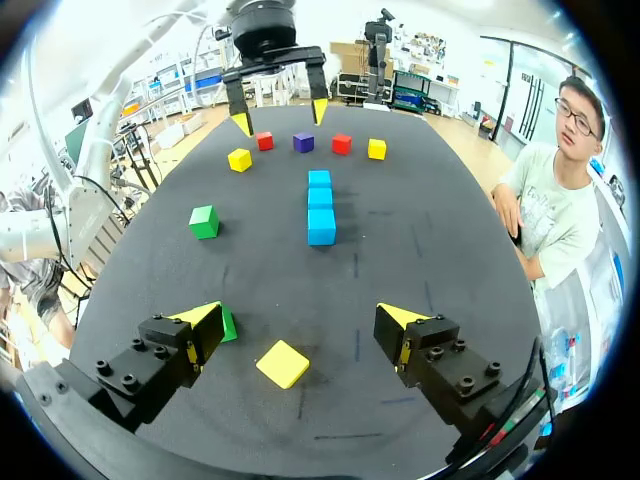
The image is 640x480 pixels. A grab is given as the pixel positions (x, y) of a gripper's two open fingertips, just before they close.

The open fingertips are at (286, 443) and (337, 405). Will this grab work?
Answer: No

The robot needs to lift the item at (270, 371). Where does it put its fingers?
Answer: [[263, 347], [311, 384]]

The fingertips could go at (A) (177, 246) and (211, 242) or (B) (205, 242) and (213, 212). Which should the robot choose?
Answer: B

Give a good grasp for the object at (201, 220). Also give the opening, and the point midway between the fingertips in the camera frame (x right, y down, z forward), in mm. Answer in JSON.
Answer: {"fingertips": [[180, 239], [233, 229]], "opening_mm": 78, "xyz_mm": [-131, 2, 254]}

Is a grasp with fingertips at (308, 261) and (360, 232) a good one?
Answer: No

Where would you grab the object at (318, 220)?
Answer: [[300, 231], [342, 231]]

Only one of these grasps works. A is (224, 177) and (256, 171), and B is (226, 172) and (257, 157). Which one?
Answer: B

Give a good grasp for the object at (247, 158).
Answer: [[226, 166], [256, 160]]

